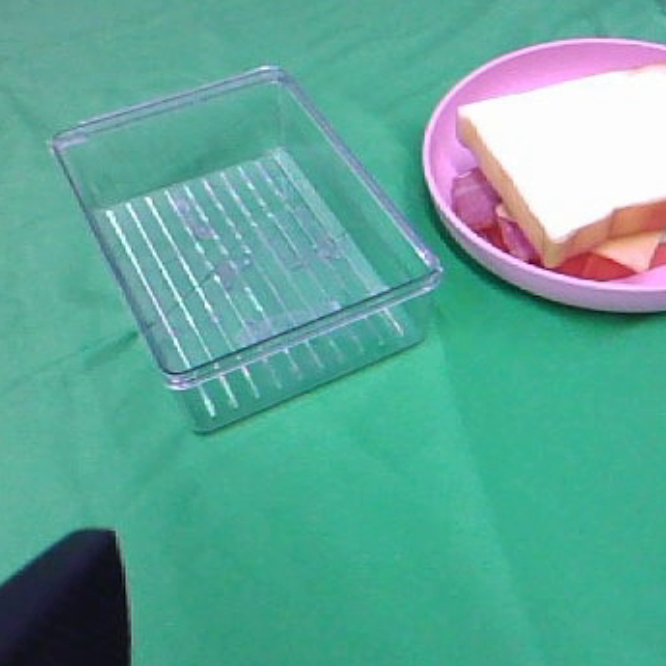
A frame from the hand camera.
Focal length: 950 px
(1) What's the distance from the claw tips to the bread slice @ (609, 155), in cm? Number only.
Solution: 40.8
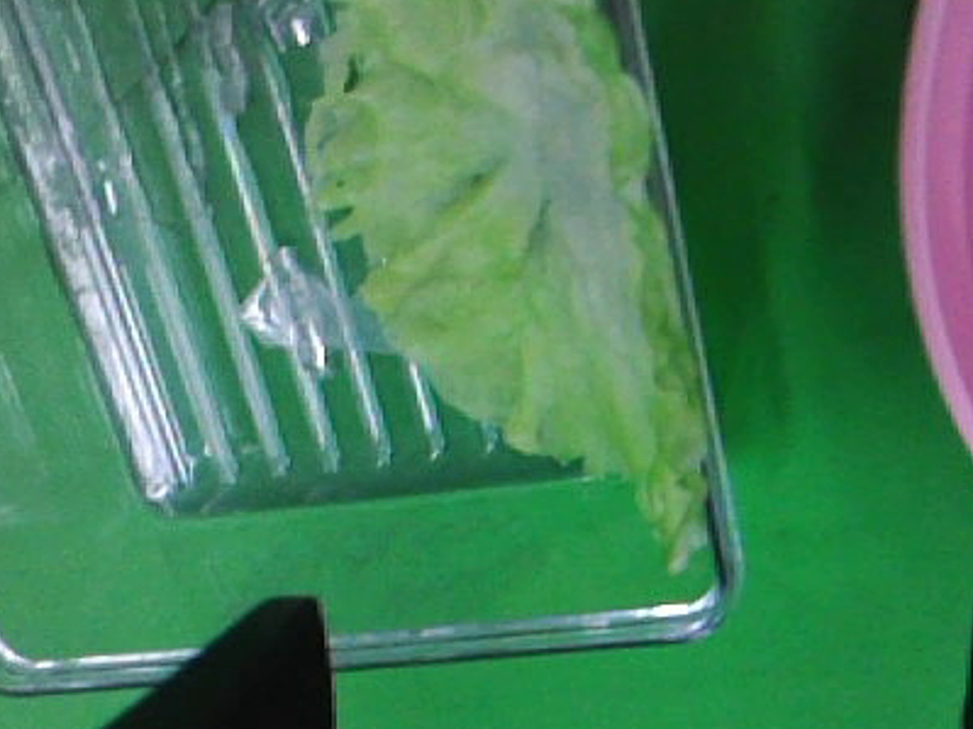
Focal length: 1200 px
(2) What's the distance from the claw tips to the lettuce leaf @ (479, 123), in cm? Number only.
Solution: 11.1
